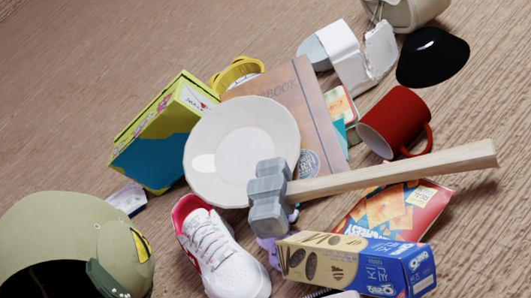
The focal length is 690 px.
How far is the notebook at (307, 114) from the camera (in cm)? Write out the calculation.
Edges: (269, 69), (320, 176)
Physical size: about 18.4 cm
Apparent size = sqrt((320 - 269)^2 + (176 - 69)^2) = 119 px
Distance from the camera = focal length * physical size / apparent size = 690 * 18.4 / 119 = 106.7 cm
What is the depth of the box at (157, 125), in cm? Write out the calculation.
Edges: (198, 79), (134, 180)
Physical size: about 20.8 cm
Apparent size = sqrt((198 - 134)^2 + (180 - 79)^2) = 120 px
Distance from the camera = focal length * physical size / apparent size = 690 * 20.8 / 120 = 119.6 cm
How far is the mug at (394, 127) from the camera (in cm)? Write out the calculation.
Edges: (378, 101), (429, 152)
Physical size: about 10.4 cm
Apparent size = sqrt((429 - 378)^2 + (152 - 101)^2) = 72 px
Distance from the camera = focal length * physical size / apparent size = 690 * 10.4 / 72 = 99.7 cm
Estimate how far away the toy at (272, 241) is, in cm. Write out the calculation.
Edges: (256, 242), (299, 211)
Physical size: about 7.5 cm
Apparent size = sqrt((299 - 256)^2 + (242 - 211)^2) = 53 px
Distance from the camera = focal length * physical size / apparent size = 690 * 7.5 / 53 = 97.6 cm
